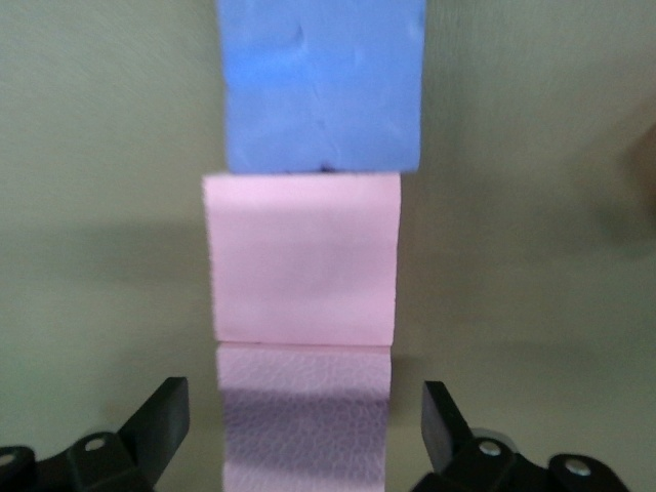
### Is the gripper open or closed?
The gripper is open, with its two black fingers apart.

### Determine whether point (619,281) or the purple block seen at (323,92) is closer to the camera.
The purple block seen at (323,92).

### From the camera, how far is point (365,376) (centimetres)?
Approximately 14.0 centimeters.

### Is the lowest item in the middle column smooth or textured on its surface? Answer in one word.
Textured

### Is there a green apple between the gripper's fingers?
No, there is no green apple there.

